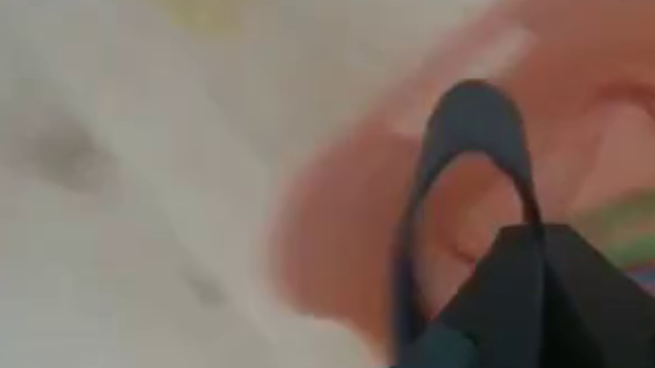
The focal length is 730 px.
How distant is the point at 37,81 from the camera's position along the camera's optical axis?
0.34 meters

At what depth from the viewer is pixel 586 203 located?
0.24 m

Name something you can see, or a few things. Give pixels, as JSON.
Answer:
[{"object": "black band", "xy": [465, 142]}]

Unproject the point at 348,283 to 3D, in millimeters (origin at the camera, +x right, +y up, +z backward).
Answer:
(7, -29, -219)

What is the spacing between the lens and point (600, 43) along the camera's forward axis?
22.5cm

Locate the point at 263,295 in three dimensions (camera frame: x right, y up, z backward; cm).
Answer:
(-2.2, -4.2, -28.4)

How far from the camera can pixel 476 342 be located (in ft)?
0.23

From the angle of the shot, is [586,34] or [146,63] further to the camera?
[146,63]

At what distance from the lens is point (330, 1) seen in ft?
0.96

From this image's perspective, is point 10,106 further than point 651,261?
Yes

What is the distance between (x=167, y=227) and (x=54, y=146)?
2.69 inches

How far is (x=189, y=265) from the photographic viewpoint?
0.981ft

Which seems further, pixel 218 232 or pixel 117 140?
pixel 117 140

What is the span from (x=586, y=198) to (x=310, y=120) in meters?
0.11

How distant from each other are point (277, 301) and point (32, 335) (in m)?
0.11

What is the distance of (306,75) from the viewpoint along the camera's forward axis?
291 mm

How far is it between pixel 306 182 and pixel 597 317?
0.420 ft

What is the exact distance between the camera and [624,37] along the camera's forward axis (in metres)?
0.22
